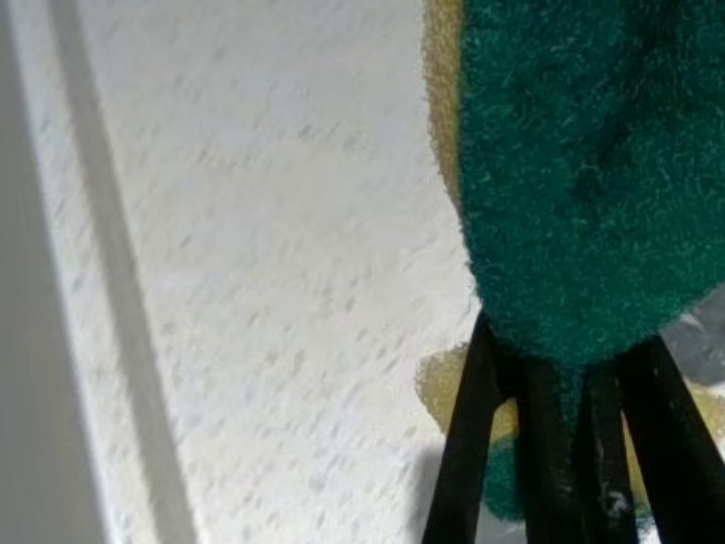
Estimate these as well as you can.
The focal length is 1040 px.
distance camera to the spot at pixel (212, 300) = 41 centimetres
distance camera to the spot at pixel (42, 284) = 38 centimetres
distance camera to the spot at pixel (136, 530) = 33 centimetres
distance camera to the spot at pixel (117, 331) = 38 centimetres
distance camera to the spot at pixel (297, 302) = 41 centimetres
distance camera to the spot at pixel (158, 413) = 38 centimetres
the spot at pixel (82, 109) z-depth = 44 centimetres
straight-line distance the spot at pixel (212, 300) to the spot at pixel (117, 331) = 5 centimetres
